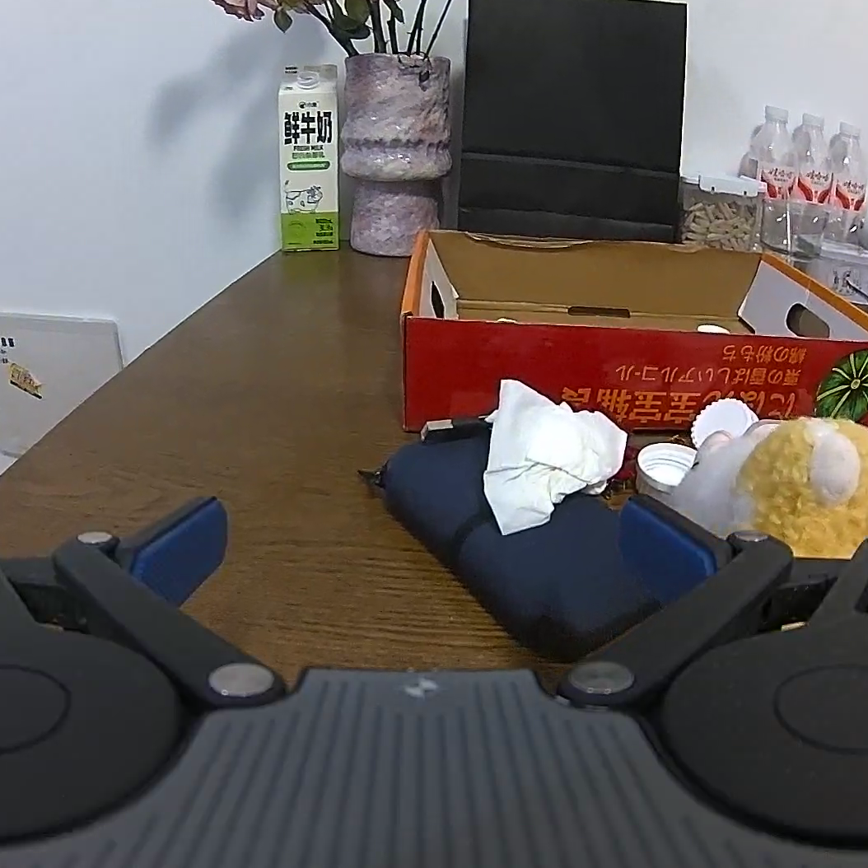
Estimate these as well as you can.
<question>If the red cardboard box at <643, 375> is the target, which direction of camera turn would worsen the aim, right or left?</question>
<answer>Left.</answer>
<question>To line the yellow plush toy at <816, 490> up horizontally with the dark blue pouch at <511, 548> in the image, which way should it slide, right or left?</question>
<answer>Left.</answer>
